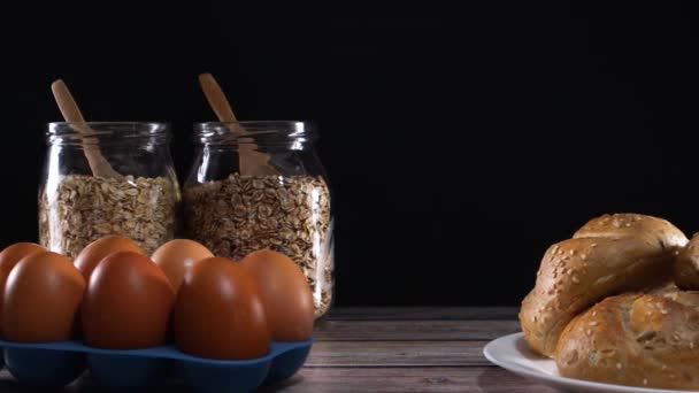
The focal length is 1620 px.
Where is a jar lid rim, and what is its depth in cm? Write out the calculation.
Position in the image: (256, 129)
Endpoints: (194, 129), (315, 130)
Apparent span = sqrt((315 - 194)^2 + (130 - 129)^2) = 121 px
Real span ≈ 7.6 cm
Distance = focal length * real span / apparent span = 1620 * 7.6 / 121 = 101.8 cm
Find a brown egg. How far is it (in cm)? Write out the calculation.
Position in the image: (221, 313)
Endpoints: (197, 263), (242, 357)
Apparent span = sqrt((242 - 197)^2 + (357 - 263)^2) = 104 px
Real span ≈ 5.2 cm
Distance = focal length * real span / apparent span = 1620 * 5.2 / 104 = 81.0 cm
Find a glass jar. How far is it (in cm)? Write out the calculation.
Position in the image: (263, 198)
Endpoints: (199, 124), (332, 285)
Apparent span = sqrt((332 - 199)^2 + (285 - 124)^2) = 209 px
Real span ≈ 13.2 cm
Distance = focal length * real span / apparent span = 1620 * 13.2 / 209 = 102.3 cm
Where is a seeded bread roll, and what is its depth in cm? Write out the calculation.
Position in the image: (597, 271)
Endpoints: (520, 322), (669, 223)
Apparent span = sqrt((669 - 520)^2 + (322 - 223)^2) = 179 px
Real span ≈ 9.9 cm
Distance = focal length * real span / apparent span = 1620 * 9.9 / 179 = 89.6 cm
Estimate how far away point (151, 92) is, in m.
1.173
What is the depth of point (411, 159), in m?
1.183
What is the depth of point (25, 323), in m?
0.823
